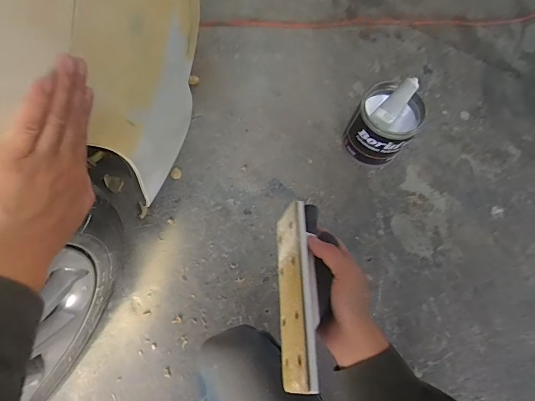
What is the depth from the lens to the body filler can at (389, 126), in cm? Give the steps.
Edge pixels: (413, 77), (362, 163)
True size across the view ≈ 24.6 cm
Size in pixels = √((413 - 362)² + (163 - 77)²) = 100 px
Focal length ≈ 360 px
Distance from the camera = focal length · true size / size in pixels = 360 · 24.6 / 100 = 88.6 cm
